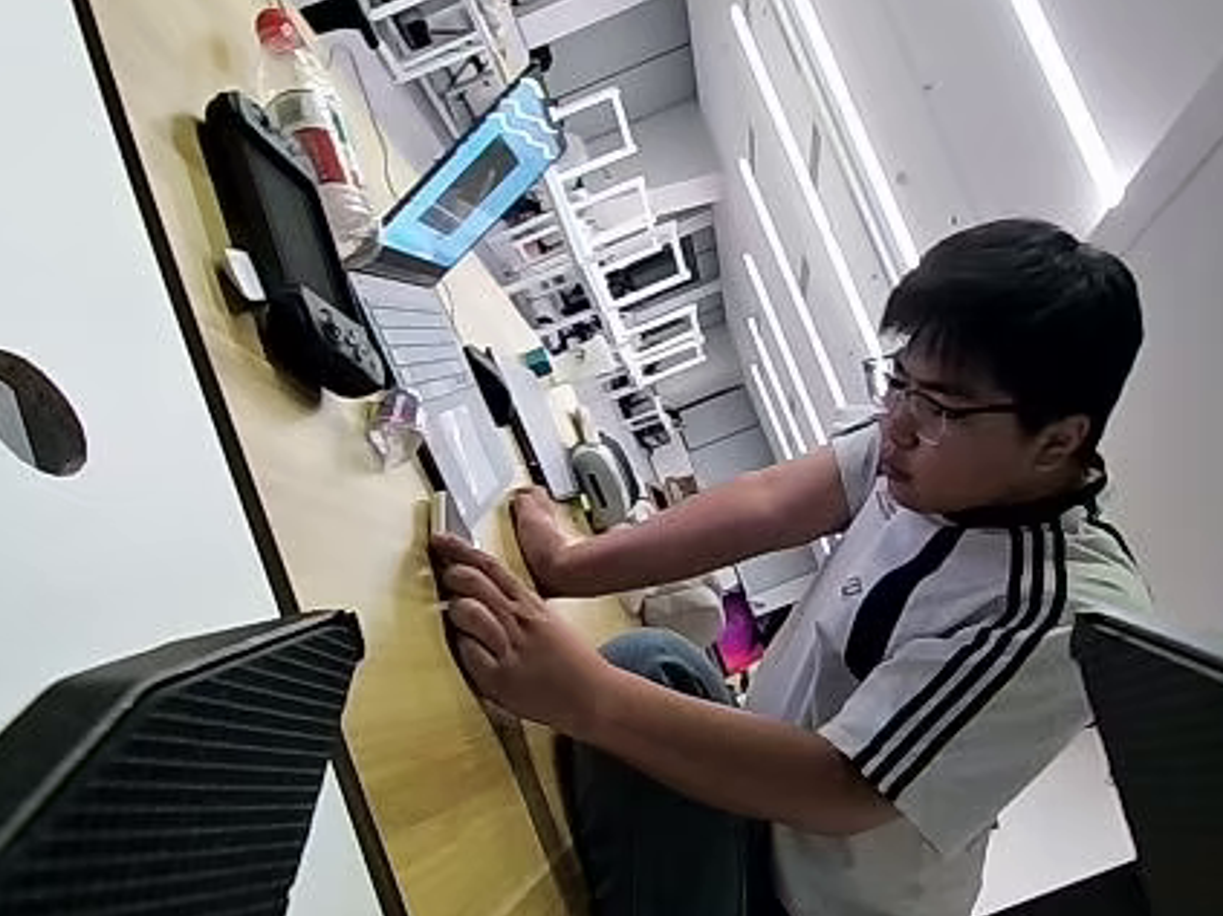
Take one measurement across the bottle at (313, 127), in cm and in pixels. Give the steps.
Real size: about 21.0 cm
Opposite edges: (258, 16), (373, 246)
Size in the image = sqrt((373 - 258)^2 + (246 - 16)^2) = 257 px
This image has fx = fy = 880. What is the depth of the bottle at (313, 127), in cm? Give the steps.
Distance from the camera = focal length * real size / size in the image = 880 * 21.0 / 257 = 71.9 cm
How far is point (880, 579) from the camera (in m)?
0.846
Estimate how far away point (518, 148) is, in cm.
82.6
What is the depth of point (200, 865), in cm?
7.3
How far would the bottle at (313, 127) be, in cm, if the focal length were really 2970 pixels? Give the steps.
Distance from the camera = focal length * real size / size in the image = 2970 * 21.0 / 257 = 242.7 cm
